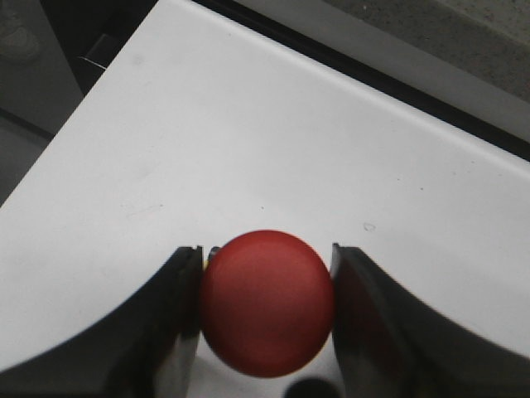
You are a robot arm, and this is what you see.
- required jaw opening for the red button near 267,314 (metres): 0.036
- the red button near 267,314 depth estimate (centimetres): 10.4
